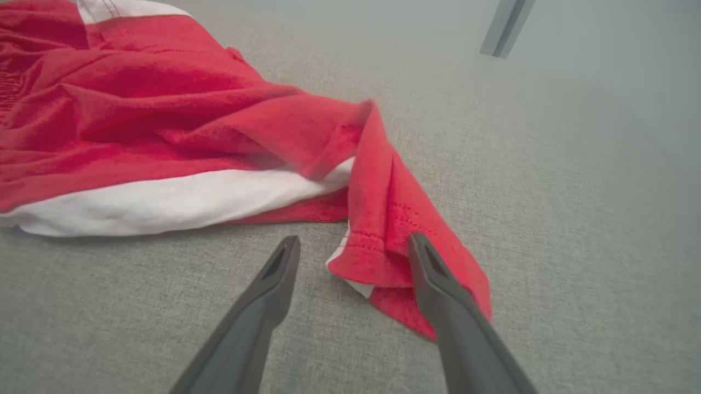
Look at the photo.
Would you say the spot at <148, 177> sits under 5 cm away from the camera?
No
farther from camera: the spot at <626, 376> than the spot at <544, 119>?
No
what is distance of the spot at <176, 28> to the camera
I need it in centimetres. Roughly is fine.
Roughly 20 cm
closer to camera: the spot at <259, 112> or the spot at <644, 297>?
The spot at <259, 112>
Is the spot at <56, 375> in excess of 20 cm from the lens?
No
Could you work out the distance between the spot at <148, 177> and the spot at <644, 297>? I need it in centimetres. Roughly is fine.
Roughly 28 cm
